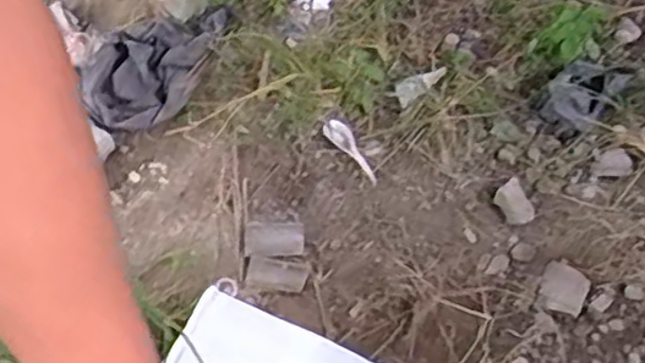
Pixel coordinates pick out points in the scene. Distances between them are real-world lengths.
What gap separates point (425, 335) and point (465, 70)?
415mm

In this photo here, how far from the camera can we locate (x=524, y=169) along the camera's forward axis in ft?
3.37

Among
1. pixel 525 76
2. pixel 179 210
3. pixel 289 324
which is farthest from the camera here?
pixel 525 76

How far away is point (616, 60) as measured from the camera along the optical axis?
42.55 inches

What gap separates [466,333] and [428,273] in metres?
0.09

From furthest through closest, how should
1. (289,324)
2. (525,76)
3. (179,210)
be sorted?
(525,76), (179,210), (289,324)

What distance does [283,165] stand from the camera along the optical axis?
1030mm

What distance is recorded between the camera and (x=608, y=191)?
39.90 inches

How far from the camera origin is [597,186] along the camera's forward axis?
1018 mm

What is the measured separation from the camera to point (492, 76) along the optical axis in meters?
1.10

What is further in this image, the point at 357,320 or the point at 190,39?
the point at 190,39

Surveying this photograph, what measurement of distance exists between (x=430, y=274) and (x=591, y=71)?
14.50 inches

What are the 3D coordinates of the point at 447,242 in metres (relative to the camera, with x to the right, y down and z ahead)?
(0.158, 0.078, 0.968)

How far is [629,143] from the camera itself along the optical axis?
40.26 inches

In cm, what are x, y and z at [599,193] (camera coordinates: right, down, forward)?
(36.6, 1.6, 101.2)

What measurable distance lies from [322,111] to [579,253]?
0.39m

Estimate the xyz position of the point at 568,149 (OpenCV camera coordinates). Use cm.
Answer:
(33.3, -4.3, 103.5)

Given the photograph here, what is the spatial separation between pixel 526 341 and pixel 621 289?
147 millimetres

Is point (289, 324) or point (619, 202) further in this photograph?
point (619, 202)

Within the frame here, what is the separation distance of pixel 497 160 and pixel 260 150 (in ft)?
1.06

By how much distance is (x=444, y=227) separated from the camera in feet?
3.22

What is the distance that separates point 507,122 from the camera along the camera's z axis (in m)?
1.06

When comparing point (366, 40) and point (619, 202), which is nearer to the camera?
point (619, 202)
